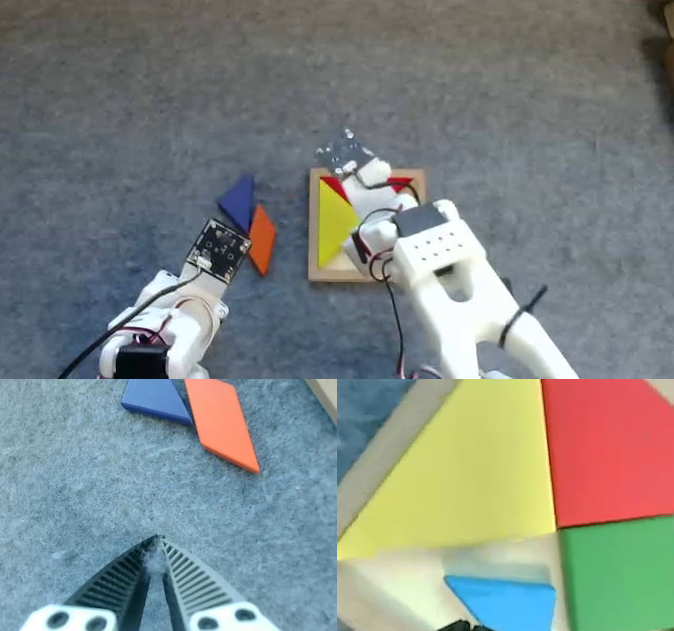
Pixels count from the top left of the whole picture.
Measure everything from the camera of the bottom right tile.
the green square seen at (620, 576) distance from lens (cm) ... 13.9
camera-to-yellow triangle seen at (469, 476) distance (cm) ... 13.6
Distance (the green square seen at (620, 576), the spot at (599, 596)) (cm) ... 0.9
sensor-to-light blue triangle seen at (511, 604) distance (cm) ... 14.2
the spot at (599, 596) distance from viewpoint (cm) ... 13.9
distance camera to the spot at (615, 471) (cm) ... 13.9
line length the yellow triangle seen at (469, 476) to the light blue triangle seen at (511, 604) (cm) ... 4.2
